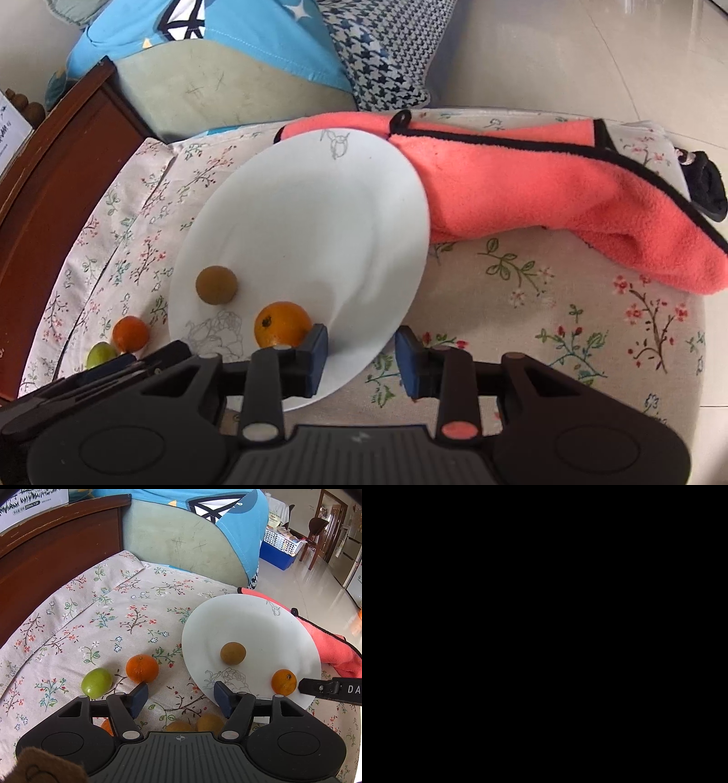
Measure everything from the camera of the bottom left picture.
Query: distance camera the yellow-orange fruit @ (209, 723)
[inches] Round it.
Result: ~5 inches
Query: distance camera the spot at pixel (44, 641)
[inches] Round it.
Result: ~8 inches
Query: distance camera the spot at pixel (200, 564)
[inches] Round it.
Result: ~13 inches
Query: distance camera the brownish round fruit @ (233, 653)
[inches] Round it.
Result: ~7 inches
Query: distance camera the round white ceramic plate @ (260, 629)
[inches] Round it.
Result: ~9 inches
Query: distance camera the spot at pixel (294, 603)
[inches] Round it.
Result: ~37 inches
